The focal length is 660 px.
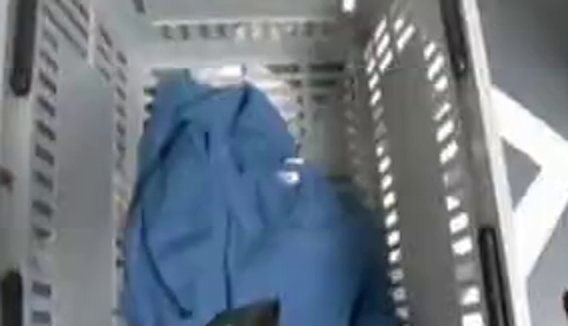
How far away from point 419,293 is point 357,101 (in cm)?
21.6

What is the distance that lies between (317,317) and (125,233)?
0.173 m

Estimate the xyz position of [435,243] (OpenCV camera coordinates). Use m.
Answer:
(0.110, 0.058, 0.470)

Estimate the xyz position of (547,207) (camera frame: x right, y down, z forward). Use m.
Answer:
(0.262, 0.044, 0.627)

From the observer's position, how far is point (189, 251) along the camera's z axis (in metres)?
0.543

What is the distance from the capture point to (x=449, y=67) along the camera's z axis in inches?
17.21

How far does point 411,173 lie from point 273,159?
0.439ft

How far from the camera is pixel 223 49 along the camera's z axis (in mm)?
649

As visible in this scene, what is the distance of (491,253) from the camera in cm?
38.4

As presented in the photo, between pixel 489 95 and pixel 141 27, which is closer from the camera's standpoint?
pixel 489 95

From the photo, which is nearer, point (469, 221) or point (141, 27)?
point (469, 221)

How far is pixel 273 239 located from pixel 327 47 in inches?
8.18

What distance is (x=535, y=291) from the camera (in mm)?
601

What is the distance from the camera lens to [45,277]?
431 millimetres

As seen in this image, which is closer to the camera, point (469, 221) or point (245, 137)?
point (469, 221)

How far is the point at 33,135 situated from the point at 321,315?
0.249 m

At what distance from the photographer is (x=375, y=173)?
1.975 ft

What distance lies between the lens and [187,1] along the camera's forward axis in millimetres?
584

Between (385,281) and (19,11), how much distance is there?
0.336 metres

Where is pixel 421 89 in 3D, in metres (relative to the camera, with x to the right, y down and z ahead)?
(0.104, -0.056, 0.489)

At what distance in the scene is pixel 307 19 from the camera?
0.616 m
